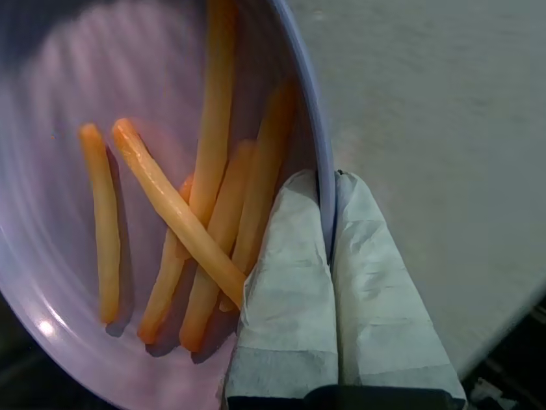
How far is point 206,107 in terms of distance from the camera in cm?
15.7

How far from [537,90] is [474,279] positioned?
0.11 metres

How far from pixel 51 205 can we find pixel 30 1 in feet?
0.29

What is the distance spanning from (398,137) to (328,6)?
0.270ft

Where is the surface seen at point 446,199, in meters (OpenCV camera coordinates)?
(0.099, -0.003, 0.236)

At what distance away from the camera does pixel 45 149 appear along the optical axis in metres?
0.20

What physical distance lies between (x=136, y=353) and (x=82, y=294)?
1.61 inches

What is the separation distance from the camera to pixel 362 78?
0.773 feet

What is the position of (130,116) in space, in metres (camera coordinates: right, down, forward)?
(-0.061, -0.038, 0.180)

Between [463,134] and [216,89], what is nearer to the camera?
[216,89]

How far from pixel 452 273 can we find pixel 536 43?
13.0cm

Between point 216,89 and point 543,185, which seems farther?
point 543,185

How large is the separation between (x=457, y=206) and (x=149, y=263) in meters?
0.17

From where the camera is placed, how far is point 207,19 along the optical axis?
151 mm

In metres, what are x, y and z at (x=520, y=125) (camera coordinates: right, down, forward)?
(0.129, -0.041, 0.214)

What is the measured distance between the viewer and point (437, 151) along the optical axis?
0.759 ft

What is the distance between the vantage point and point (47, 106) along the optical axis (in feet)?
0.64

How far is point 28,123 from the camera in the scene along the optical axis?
0.648ft

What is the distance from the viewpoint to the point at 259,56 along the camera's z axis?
146mm

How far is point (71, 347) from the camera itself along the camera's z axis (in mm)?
195

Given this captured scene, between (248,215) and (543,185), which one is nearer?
(248,215)
